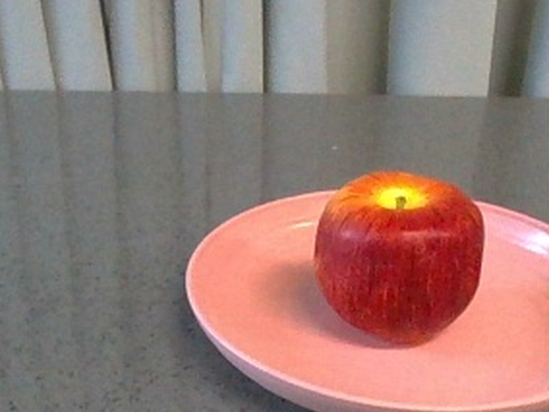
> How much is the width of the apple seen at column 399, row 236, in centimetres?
roughly 6.8 cm
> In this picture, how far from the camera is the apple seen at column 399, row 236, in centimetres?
roughly 29.9 cm
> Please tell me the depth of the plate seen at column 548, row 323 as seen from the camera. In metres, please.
roughly 0.349 m
